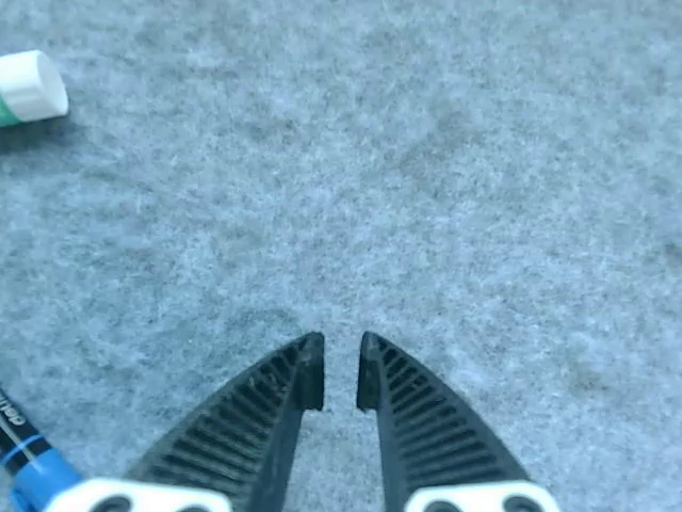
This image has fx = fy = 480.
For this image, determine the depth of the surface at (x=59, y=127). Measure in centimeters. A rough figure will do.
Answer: Looks like 16 centimeters.
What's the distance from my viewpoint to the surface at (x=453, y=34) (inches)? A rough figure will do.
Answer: It's roughly 7 inches from the lens.
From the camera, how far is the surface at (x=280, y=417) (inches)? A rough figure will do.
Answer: Somewhere near 4 inches.
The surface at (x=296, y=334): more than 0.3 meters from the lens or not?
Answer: no
